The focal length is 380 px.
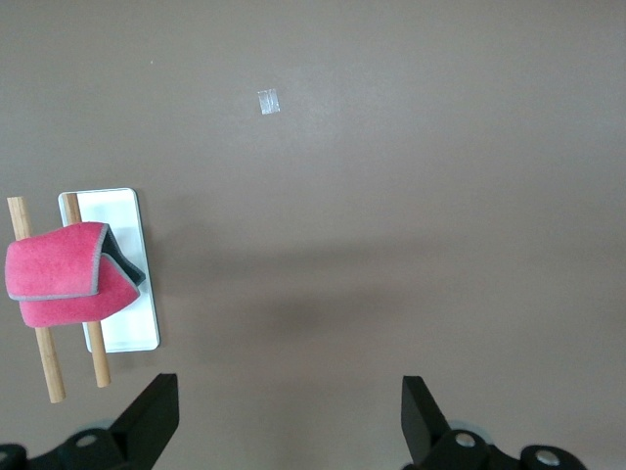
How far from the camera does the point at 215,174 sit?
1.723 feet

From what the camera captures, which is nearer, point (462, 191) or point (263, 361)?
point (462, 191)

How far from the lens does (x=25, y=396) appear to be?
0.583m

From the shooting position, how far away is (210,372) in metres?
0.576

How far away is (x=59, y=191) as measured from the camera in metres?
0.529

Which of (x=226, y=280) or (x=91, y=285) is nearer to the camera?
(x=91, y=285)

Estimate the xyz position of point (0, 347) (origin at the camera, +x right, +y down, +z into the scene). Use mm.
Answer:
(-477, 163, 569)

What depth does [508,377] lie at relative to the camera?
0.577 meters

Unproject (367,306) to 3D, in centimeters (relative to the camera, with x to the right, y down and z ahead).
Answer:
(7.5, 9.9, 55.8)

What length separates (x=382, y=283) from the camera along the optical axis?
1.809 feet

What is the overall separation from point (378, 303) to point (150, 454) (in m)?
0.456

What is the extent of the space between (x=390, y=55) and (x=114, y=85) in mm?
371

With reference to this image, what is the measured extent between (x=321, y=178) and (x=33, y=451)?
624mm

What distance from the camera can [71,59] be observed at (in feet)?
1.639

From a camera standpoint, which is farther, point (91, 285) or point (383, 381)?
point (383, 381)

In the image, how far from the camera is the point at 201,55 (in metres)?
0.499

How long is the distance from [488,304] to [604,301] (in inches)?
6.81

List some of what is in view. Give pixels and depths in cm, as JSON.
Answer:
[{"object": "cloth", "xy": [65, 274], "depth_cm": 41.2}]
